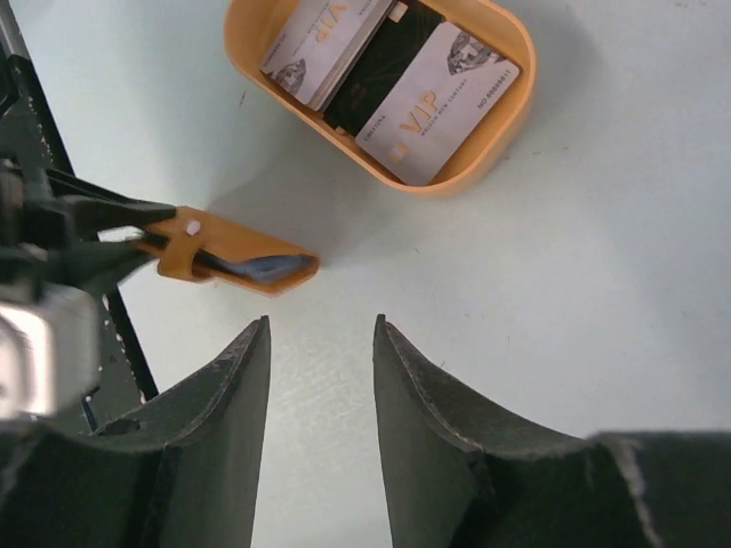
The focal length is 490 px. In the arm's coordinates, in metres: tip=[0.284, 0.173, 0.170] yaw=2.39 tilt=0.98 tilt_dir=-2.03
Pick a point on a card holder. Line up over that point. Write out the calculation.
Card holder: at (508, 117)
Where the gripper would land: (427, 310)
Gap right in the picture ~ 0.049 m
Gap up in the picture ~ 0.101 m
Picture right, in the arm's axes = (cos(yaw), sin(yaw)) = (cos(2.39), sin(2.39)) = (-0.731, 0.683)
Picture up, in the arm's axes = (-sin(yaw), cos(yaw)) = (-0.683, -0.731)
Move = gap right * picture right + gap up * picture up = 0.049 * (-0.731, 0.683) + 0.101 * (-0.683, -0.731) = (-0.105, -0.040) m
Target = tip + move = (0.284, 0.173) + (-0.105, -0.040) = (0.179, 0.133) m
Length of the move = sqrt((-0.105)**2 + (-0.040)**2) = 0.112 m
Lined up before the move (within 0.02 m)? 0.112 >= 0.02, so no
